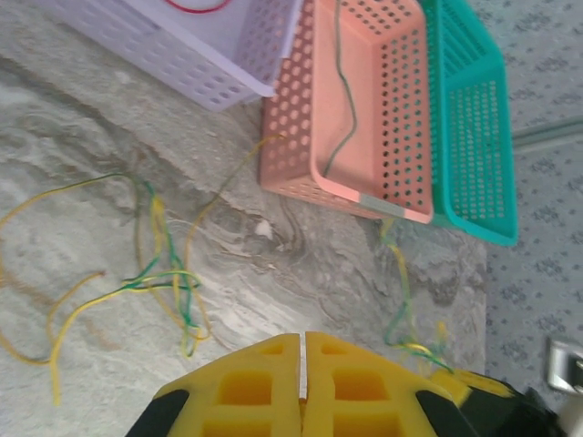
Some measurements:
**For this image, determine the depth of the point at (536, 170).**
It's 80.5 cm away.

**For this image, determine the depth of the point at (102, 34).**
It's 25.1 cm away.

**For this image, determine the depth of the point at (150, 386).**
It's 26.6 cm away.

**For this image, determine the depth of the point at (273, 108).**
It's 35.1 cm away.

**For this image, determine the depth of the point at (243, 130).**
It's 35.3 cm away.

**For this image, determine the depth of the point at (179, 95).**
It's 30.9 cm away.

